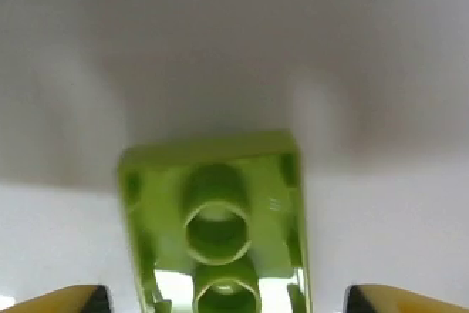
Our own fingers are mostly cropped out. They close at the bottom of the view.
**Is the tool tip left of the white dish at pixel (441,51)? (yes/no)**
Yes.

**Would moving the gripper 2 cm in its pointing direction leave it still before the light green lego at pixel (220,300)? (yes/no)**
No.

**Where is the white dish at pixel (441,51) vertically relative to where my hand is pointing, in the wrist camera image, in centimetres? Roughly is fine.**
Up by 4 cm.

